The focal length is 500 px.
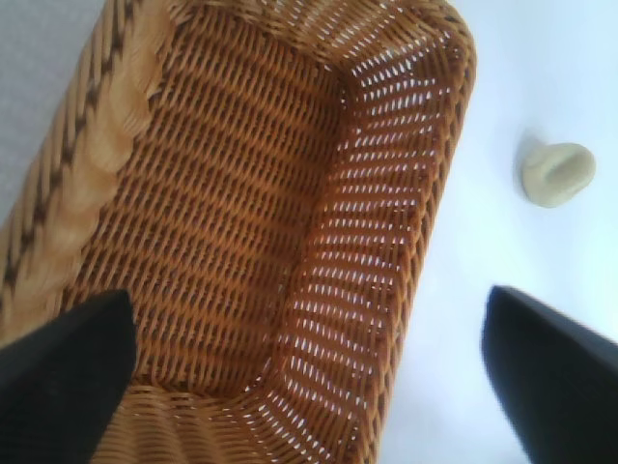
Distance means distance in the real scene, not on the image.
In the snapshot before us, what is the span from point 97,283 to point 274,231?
10.3 centimetres

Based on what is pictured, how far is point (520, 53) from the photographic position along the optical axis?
1.438ft

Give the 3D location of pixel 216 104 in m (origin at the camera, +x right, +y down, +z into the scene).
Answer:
(-0.056, -0.065, 0.287)

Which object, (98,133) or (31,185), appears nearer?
(31,185)

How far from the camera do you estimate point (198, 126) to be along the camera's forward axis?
281 millimetres

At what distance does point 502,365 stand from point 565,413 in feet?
0.079

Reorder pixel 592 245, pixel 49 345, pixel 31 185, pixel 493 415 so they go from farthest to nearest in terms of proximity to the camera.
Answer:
pixel 592 245
pixel 493 415
pixel 31 185
pixel 49 345

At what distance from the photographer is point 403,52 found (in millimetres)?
293

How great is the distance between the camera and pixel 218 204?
11.30 inches

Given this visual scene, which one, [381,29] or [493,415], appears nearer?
[381,29]

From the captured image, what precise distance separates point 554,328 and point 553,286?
0.408 meters

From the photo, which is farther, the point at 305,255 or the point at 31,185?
the point at 305,255

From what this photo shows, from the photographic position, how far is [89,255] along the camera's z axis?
0.253m

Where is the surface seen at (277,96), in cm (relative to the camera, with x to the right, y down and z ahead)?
(-2.3, -7.5, 30.6)

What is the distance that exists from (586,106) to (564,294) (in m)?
0.182

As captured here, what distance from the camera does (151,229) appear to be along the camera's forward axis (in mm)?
269

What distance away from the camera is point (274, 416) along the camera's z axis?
0.278 m

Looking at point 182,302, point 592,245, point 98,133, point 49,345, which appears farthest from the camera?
point 592,245

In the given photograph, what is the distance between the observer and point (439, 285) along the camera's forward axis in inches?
15.54

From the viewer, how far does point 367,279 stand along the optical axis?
0.274 m

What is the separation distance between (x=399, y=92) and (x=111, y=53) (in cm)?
17.1

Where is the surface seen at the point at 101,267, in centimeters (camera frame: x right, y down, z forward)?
(-10.8, 2.4, 25.3)

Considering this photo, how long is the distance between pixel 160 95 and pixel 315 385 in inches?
7.01
